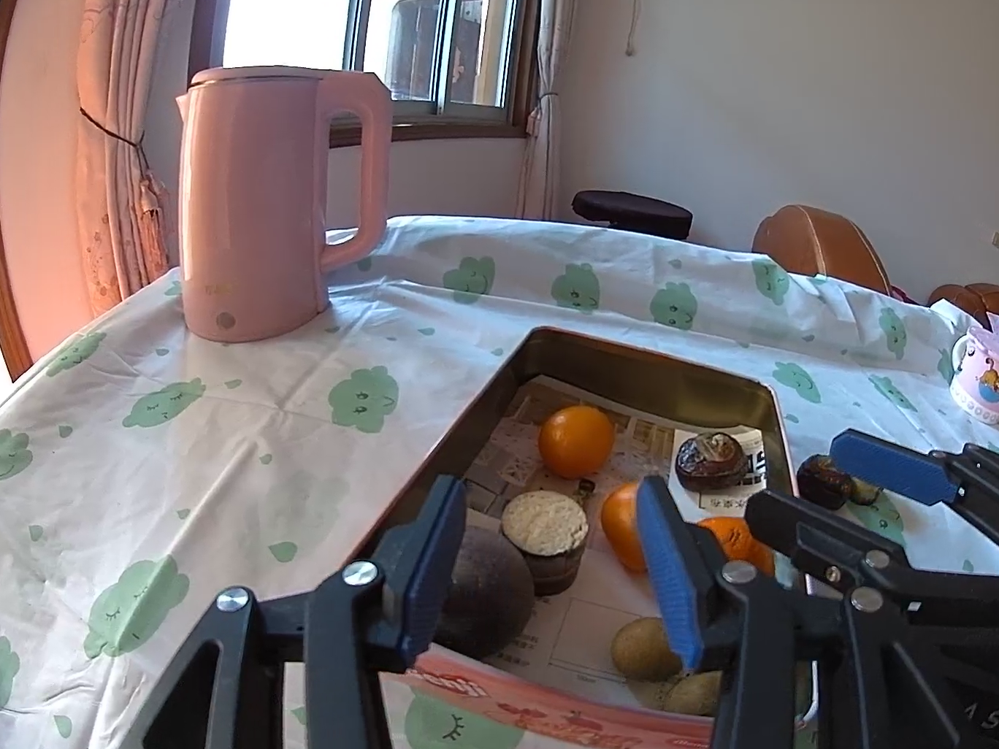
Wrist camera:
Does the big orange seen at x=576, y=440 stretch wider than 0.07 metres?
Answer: No.
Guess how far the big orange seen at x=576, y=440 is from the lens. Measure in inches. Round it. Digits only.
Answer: 8
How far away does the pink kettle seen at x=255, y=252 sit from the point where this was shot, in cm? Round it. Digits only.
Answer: 27
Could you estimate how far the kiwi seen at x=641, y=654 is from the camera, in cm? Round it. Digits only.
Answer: 12
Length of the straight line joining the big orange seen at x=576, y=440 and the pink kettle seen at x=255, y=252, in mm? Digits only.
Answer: 272
